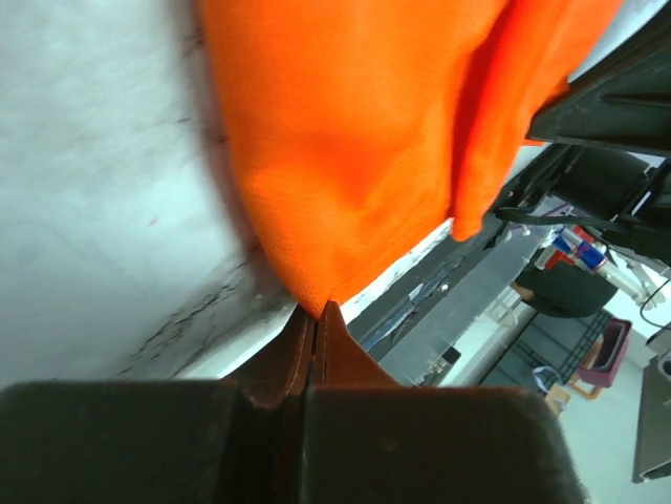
### I want to know how far the spot at pixel (428, 334) is from the camera.
The distance from the camera to the spot at pixel (428, 334) is 0.470 m.

### From where this photo was taken, how far away is the spot at pixel (507, 450)?
The distance from the camera to the spot at pixel (507, 450) is 0.030 m.

### Of the spot at pixel (472, 19) and the spot at pixel (163, 179), which sits deeper in the scene?
Between the spot at pixel (163, 179) and the spot at pixel (472, 19), the one that lies farther from the camera is the spot at pixel (472, 19).

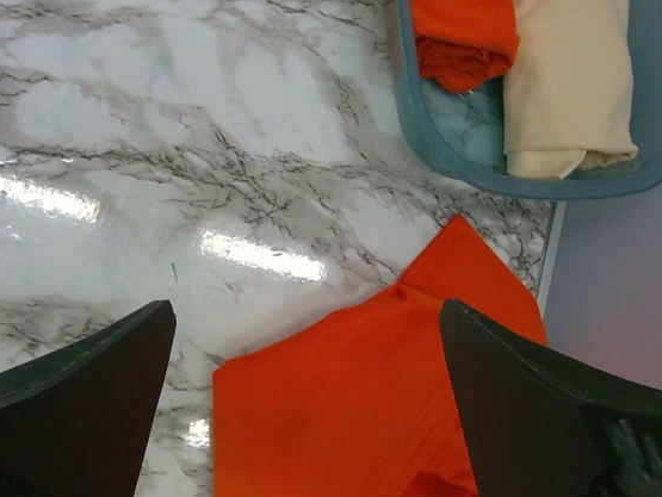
### I want to know how far the spot at pixel (160, 439) is from the camera.
The distance from the camera to the spot at pixel (160, 439) is 0.307 m.

### From where this photo was taken, how far away is the spot at pixel (608, 333)?
The distance from the camera to the spot at pixel (608, 333) is 0.378 m.

### Of the spot at pixel (25, 109) and the spot at pixel (433, 237), which sits deeper in the scene?
Between the spot at pixel (433, 237) and the spot at pixel (25, 109), the one that lies farther from the camera is the spot at pixel (433, 237).

